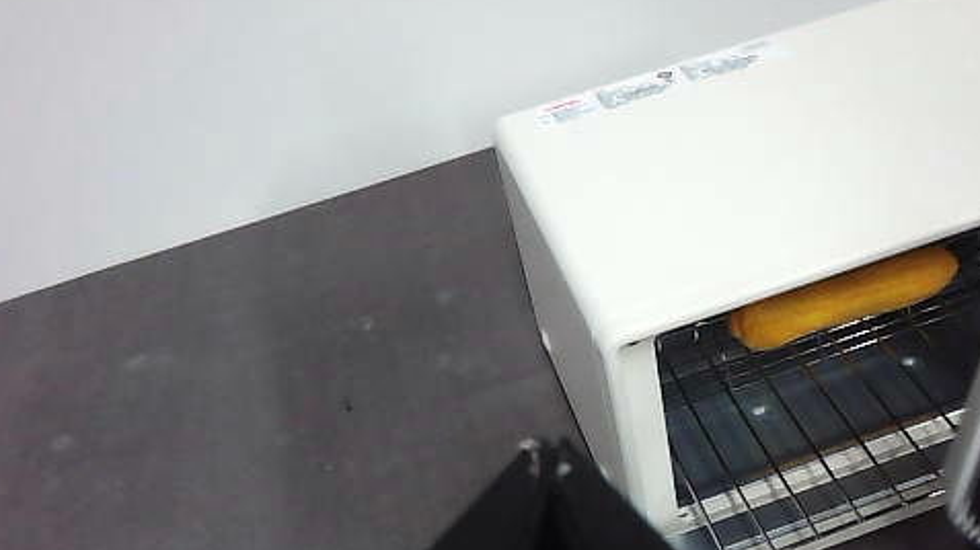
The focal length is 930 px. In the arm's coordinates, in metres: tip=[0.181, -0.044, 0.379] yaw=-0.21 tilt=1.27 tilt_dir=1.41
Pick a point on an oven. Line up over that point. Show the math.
Oven: at (822, 138)
Where the gripper would land: below the picture
Gap right in the picture ≈ 0.113 m
Gap up in the picture ≈ 0.331 m
Picture right, in the arm's axes = (cos(yaw), sin(yaw)) = (cos(-0.21), sin(-0.21)) = (0.978, -0.208)
Picture up, in the arm's axes = (-sin(yaw), cos(yaw)) = (0.208, 0.978)
Move = gap right × picture right + gap up × picture up = 0.113 × (0.978, -0.208) + 0.331 × (0.208, 0.978) = (0.179, 0.300) m
New position = tip + move = (0.181, -0.044) + (0.179, 0.300) = (0.360, 0.256) m
Distance to move = √(0.179² + 0.300²) = 0.349 m
Lined up to begin with (within 0.02 m)? 0.349 ≥ 0.02, so no
